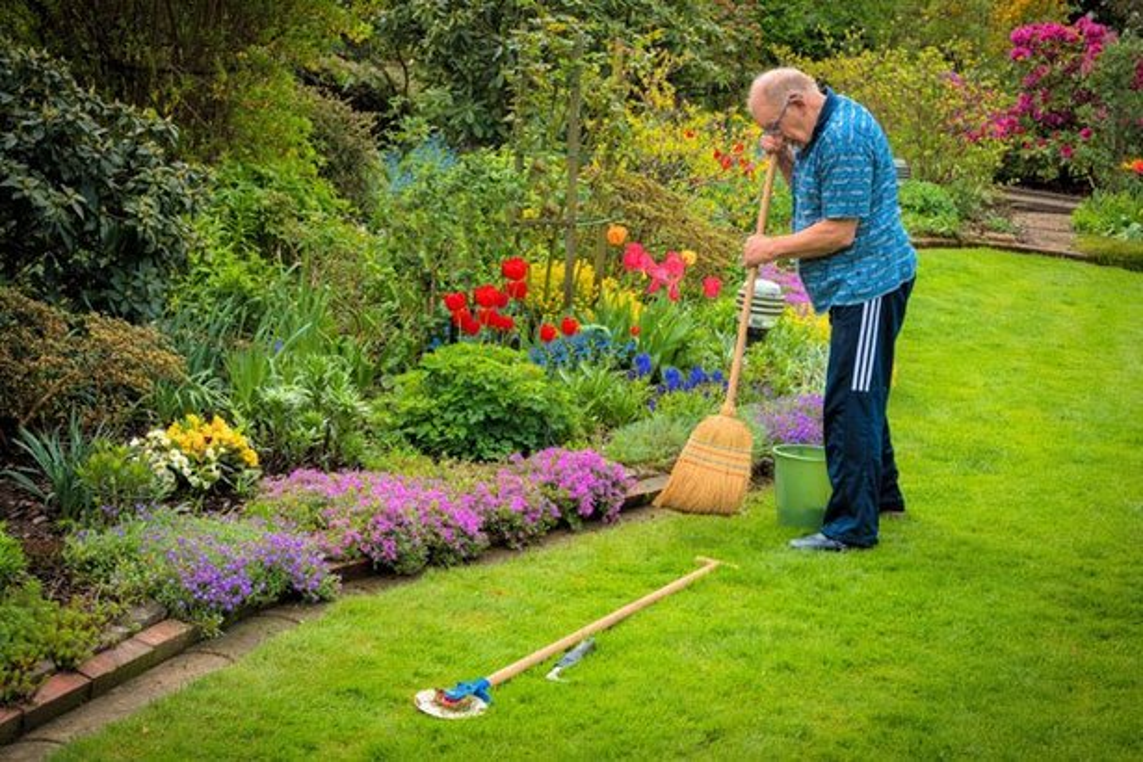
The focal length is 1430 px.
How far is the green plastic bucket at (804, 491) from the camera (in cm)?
580.5
